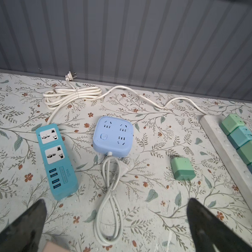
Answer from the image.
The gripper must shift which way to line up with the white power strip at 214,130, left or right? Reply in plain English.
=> To grasp the white power strip at 214,130, the jaws have to slide right.
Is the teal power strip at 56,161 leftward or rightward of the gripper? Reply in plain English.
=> Relative to my fingers, the teal power strip at 56,161 is on my left.
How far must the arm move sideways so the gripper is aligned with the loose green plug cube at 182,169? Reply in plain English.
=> For the fingers to line up with the loose green plug cube at 182,169, the hand should shift 157 mm to the right.
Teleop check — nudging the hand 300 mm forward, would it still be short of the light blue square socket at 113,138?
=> No.
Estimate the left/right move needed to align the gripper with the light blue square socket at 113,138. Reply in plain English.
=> The side offset from the fingertips to the light blue square socket at 113,138 works out to 4 mm to the left.
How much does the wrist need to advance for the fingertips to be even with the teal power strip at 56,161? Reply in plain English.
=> Counting only the direction the gripper points, the teal power strip at 56,161 is ahead of the jaw tips by 172 mm.
